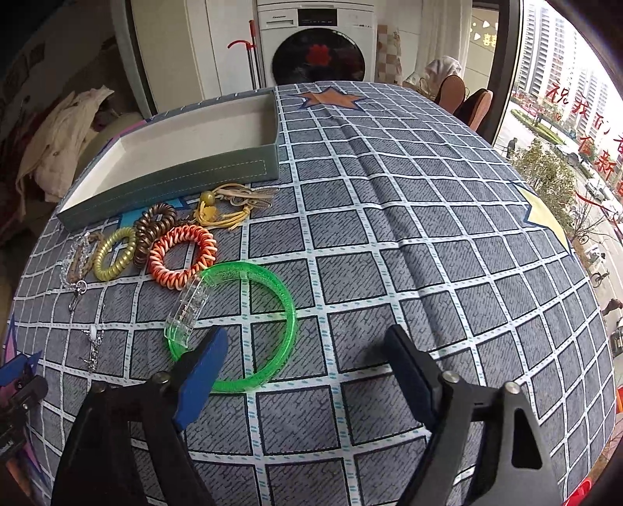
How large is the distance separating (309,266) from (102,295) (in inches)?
6.81

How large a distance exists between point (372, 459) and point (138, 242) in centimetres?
21.9

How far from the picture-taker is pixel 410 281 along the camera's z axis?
143mm

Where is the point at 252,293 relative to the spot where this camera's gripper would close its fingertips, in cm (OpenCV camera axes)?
(-3.3, -2.0, 1.5)

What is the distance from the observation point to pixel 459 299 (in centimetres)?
13.1

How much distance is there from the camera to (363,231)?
166 millimetres

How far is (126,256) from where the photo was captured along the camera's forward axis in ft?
0.521

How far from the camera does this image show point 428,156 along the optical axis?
22.9 centimetres

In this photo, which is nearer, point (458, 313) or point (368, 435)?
point (368, 435)

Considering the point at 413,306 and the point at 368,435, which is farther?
the point at 413,306

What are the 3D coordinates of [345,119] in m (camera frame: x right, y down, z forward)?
(0.056, -0.205, 0.287)

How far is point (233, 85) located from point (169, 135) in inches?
44.03

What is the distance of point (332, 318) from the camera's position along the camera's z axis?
131mm

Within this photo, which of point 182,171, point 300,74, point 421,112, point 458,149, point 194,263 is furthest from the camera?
point 300,74

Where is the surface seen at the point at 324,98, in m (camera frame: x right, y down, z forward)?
(0.036, -0.302, 0.356)

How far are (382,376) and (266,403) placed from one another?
0.200ft

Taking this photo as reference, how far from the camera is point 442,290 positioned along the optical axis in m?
0.136

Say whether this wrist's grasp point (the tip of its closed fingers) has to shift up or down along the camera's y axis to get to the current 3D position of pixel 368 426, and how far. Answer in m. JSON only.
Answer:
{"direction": "down", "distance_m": 0.043}

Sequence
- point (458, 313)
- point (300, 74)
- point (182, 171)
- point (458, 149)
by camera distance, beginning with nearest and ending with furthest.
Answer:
point (458, 313) < point (182, 171) < point (458, 149) < point (300, 74)

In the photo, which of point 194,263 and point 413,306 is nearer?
point 413,306

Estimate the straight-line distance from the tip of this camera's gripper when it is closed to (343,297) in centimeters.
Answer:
2.9

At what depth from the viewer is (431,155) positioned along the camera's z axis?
23.2 centimetres

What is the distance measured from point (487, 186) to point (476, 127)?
34.20 inches

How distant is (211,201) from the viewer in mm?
187

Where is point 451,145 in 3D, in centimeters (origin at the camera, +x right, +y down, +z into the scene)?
(20.0, -16.4, 25.2)

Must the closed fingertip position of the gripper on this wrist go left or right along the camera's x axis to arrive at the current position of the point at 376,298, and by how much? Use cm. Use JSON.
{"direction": "right", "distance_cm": 4.1}

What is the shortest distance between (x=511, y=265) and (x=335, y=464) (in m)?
0.193
